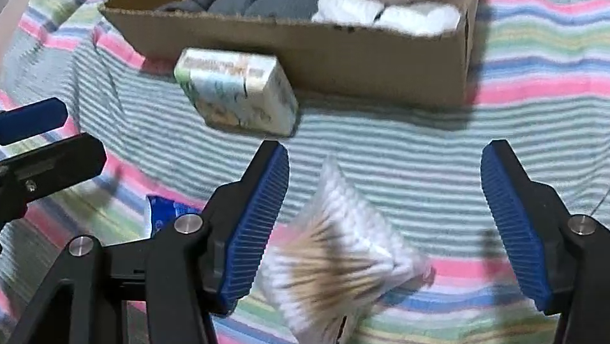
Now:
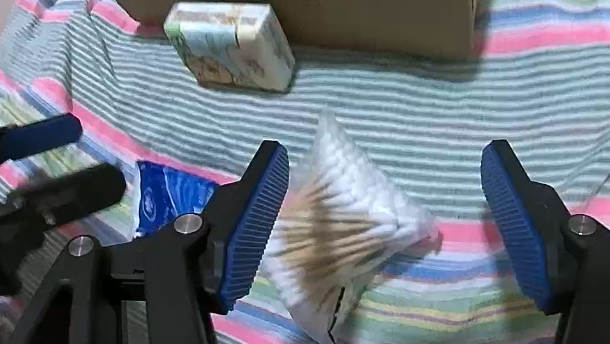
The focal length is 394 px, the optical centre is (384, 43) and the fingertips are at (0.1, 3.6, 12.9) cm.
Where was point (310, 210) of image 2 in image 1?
[315, 249]
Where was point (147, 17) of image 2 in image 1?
[153, 53]
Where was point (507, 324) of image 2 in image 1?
out of view
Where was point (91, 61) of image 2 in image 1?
[99, 94]
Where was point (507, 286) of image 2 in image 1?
[494, 315]
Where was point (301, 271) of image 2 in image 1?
[307, 302]
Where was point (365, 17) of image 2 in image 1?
[365, 71]
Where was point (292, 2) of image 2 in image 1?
[296, 53]
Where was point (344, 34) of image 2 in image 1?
[344, 82]
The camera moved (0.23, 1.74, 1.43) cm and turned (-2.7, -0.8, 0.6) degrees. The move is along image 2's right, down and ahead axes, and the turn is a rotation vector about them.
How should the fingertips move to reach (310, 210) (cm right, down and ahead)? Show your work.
In image 1: (315, 249)
Lens distortion: too large to triangulate
Depth by eye ≈ 15.0 cm
Right of the camera ≈ -3.0 cm
Down from the camera ≈ 6.9 cm
Offset = (right, down, depth) - fingertips = (-3.0, 6.9, 15.0) - (0.1, 3.6, 12.9) = (-3.1, 3.3, 2.1) cm
Between the fingers? no
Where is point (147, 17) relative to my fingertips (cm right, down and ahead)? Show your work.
In image 1: (153, 53)
Lens distortion: too large to triangulate
Depth by eye ≈ 25.6 cm
Right of the camera ≈ -17.7 cm
Down from the camera ≈ -1.9 cm
Offset = (right, down, depth) - fingertips = (-17.7, -1.9, 25.6) - (0.1, 3.6, 12.9) = (-17.8, -5.5, 12.7) cm
Between the fingers? no
